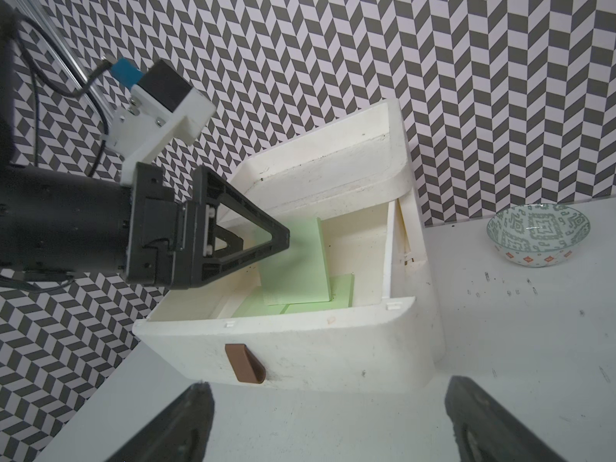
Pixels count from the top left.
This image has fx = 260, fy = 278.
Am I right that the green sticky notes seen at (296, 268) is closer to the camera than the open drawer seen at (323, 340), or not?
no
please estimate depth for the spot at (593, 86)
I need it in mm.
approx. 404 mm
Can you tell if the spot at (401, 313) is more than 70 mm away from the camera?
yes
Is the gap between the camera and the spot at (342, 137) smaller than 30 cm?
no
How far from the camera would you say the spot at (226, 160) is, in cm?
approx. 67.4 cm
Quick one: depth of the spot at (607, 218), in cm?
approx. 41.0 cm
